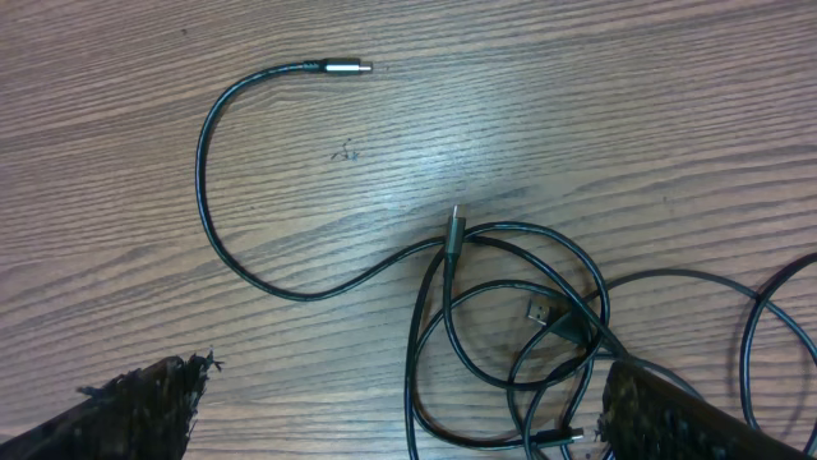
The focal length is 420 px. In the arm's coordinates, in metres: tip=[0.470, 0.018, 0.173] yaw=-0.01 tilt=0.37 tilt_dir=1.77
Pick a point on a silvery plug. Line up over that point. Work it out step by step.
Silvery plug: at (345, 67)
Where the gripper would land: (427, 264)
Error right in the picture ≈ -0.053 m
Error up in the picture ≈ 0.126 m
Picture right, in the arm's axes = (cos(yaw), sin(yaw)) = (cos(-0.01), sin(-0.01)) = (1.000, -0.010)
Picture up, in the arm's axes = (-sin(yaw), cos(yaw)) = (0.010, 1.000)
Move = error right × picture right + error up × picture up = -0.053 × (1.000, -0.010) + 0.126 × (0.010, 1.000) = (-0.052, 0.127) m
Goal = tip + move = (0.470, 0.018) + (-0.052, 0.127) = (0.418, 0.145) m
Distance to move = √((-0.052)² + 0.127²) = 0.137 m
Lined up before moving (within 0.02 m)? 0.137 ≥ 0.02, so no
